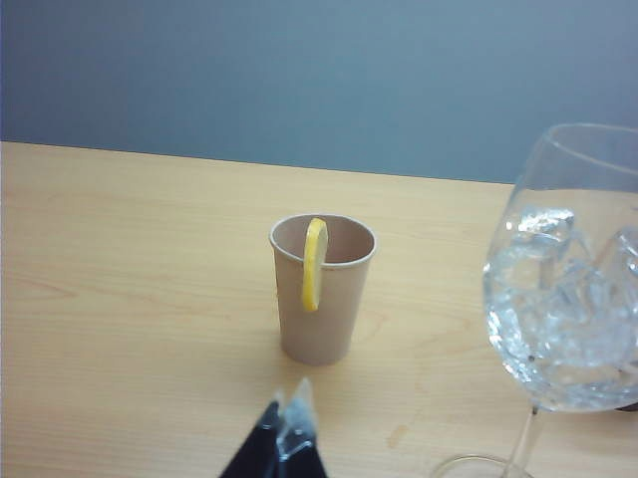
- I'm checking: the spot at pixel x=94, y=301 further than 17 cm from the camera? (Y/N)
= Y
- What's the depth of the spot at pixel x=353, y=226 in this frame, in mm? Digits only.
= 335
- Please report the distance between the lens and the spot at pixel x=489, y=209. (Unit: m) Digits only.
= 0.619
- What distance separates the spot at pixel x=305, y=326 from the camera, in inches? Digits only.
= 12.1
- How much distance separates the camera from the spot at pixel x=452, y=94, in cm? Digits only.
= 65.1
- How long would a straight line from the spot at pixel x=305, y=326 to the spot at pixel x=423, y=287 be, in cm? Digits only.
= 16.5
